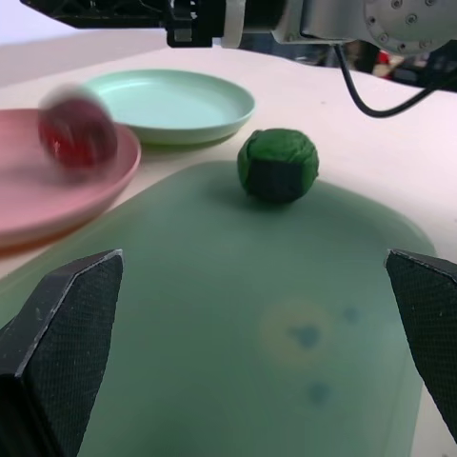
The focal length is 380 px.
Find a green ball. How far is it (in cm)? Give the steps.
Pixel: (278, 165)
Edge pixels: (237, 166), (318, 166)
Apparent size = 318 - 237 = 81 px
Physical size ~ 5.7 cm
Depth = focal length * physical size / apparent size = 380 * 5.7 / 81 = 26.7 cm
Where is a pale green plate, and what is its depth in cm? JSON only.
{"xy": [170, 102], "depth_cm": 44.8}
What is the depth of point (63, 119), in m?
0.267
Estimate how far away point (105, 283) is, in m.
0.088
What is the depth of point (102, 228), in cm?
25.0
